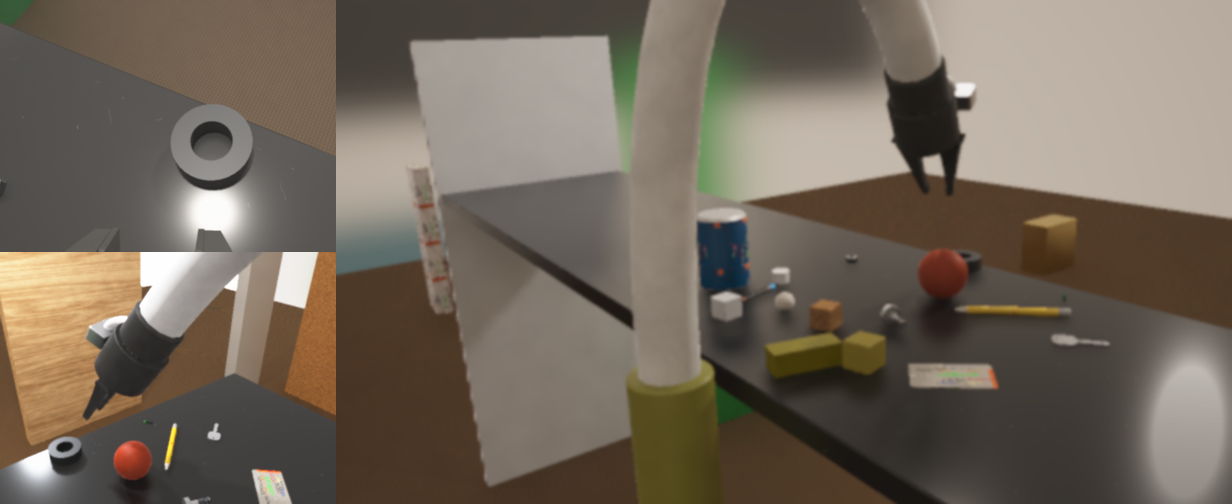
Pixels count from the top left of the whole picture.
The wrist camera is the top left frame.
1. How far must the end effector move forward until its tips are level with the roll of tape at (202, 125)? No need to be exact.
15cm.
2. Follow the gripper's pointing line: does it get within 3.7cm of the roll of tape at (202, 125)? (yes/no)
Yes
